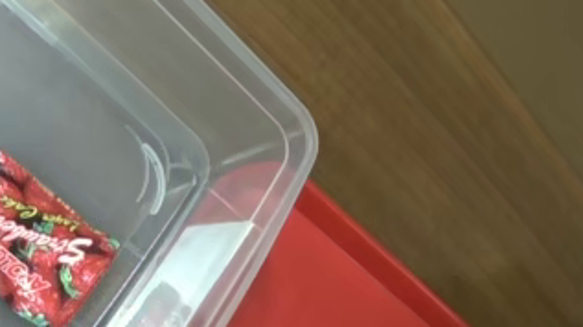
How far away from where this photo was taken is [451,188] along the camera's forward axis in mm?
465

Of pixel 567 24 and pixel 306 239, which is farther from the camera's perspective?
pixel 567 24

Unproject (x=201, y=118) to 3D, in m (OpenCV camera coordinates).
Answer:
(-0.048, -0.024, 0.319)

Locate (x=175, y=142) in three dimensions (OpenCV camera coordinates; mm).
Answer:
(-64, -11, 331)

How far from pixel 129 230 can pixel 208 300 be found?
0.329 ft

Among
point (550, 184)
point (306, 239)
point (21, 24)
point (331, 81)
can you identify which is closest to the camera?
point (21, 24)

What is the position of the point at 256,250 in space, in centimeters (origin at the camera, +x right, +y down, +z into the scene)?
(-1.4, 3.5, 23.5)

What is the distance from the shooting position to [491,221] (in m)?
0.483

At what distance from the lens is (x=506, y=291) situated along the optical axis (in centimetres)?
47.5

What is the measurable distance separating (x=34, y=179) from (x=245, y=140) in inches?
4.00

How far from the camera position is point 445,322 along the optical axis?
0.410 m

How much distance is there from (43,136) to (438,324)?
11.12 inches

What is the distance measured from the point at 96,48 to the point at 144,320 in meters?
0.146

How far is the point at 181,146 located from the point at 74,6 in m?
0.089

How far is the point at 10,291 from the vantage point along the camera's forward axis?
0.259 meters

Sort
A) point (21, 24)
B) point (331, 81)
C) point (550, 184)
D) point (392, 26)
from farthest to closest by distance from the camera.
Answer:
point (550, 184)
point (392, 26)
point (331, 81)
point (21, 24)

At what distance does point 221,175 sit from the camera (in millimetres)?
325

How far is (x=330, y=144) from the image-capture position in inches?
15.97

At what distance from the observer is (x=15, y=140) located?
28.8 cm

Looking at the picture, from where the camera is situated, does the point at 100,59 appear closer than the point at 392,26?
Yes

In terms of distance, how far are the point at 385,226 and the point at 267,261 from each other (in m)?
0.104

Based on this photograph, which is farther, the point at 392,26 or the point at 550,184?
the point at 550,184

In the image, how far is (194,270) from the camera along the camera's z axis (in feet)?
0.848
